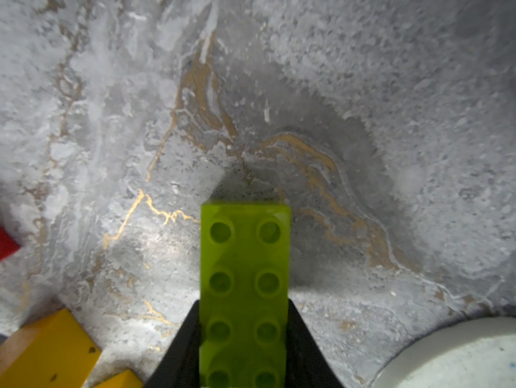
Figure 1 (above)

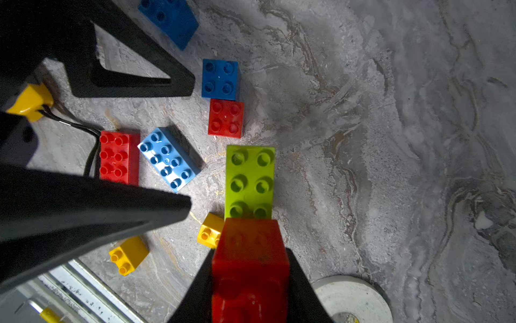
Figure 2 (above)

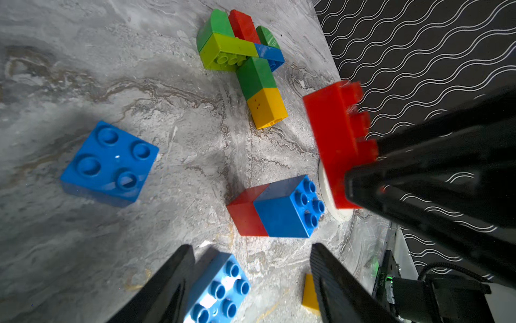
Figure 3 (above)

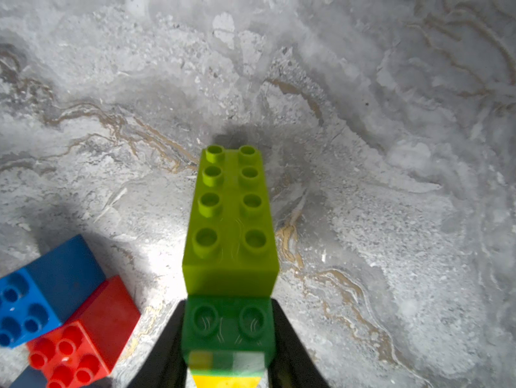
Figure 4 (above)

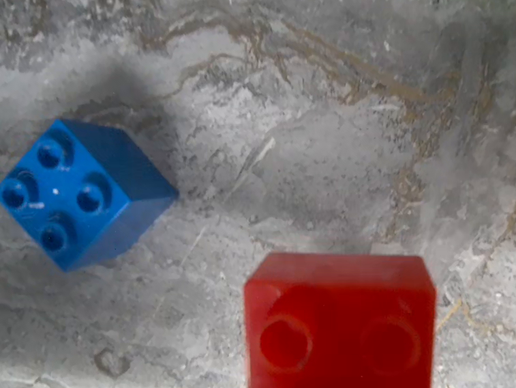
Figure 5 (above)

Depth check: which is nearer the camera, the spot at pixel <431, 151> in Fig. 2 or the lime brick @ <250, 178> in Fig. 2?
That's the lime brick @ <250, 178> in Fig. 2.
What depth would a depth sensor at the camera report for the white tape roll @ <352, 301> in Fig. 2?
Around 224 mm.
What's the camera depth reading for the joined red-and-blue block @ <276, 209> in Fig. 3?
Around 136 mm.
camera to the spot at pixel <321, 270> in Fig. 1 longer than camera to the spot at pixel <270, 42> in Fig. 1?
yes
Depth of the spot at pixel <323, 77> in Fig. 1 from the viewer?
Estimated at 83 mm.
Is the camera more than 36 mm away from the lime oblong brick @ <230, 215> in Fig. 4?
yes
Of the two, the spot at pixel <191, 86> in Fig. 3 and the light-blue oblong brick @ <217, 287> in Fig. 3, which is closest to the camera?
It looks like the light-blue oblong brick @ <217, 287> in Fig. 3 is nearer.
